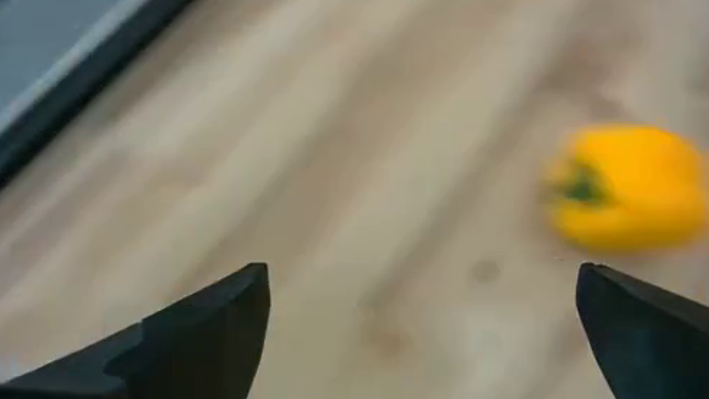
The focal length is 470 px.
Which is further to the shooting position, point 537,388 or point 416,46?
point 416,46

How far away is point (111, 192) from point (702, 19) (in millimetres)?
442

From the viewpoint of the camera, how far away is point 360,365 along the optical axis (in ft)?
0.936

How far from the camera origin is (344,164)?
12.44 inches

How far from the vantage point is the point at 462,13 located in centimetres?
34.0

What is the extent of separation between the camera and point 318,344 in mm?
289

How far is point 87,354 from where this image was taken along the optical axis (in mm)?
67

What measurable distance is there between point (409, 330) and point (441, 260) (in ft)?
0.157

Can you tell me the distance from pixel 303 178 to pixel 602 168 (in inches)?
7.16

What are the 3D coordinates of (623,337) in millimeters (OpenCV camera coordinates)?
(51, 26, 86)

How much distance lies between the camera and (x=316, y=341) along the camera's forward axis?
29.0cm

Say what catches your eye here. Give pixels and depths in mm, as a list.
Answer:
- yellow pepper [628,185]: 237 mm

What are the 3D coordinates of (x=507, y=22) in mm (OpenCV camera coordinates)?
(113, -130, 338)

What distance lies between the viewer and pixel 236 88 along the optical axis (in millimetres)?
331

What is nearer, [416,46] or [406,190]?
[406,190]

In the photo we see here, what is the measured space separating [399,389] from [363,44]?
23.4 centimetres

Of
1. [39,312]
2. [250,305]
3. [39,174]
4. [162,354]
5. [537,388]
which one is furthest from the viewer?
[39,174]

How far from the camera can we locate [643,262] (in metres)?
0.293
